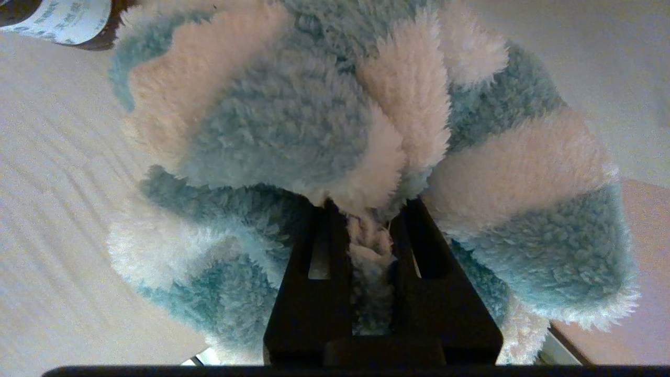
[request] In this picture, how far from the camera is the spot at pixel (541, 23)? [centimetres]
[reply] 18.3 cm.
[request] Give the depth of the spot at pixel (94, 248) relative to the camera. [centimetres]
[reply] 31.4 cm.
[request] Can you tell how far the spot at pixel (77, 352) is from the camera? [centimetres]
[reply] 34.2 cm.
